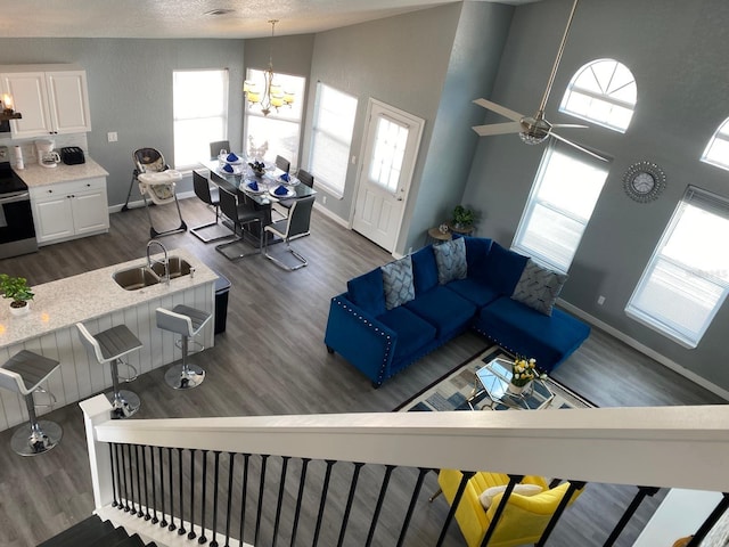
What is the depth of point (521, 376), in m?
5.125
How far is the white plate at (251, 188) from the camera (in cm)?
763.5
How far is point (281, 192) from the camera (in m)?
7.578
